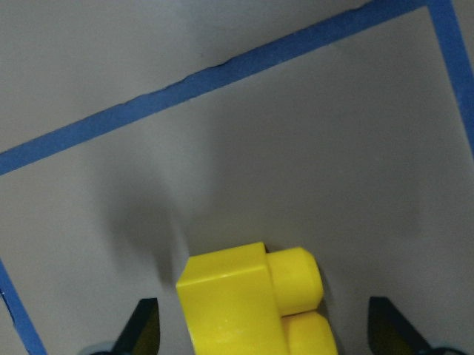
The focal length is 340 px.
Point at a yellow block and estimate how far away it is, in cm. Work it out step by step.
Location: (237, 303)
Edges: (179, 298), (322, 298)
Span in the image = 322 - 179 = 143 px
True span ≈ 5.8 cm
Distance = focal length × true span / span in the image = 340 × 5.8 / 143 = 13.8 cm
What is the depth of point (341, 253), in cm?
16.2
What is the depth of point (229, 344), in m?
0.14
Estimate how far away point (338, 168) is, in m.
0.16
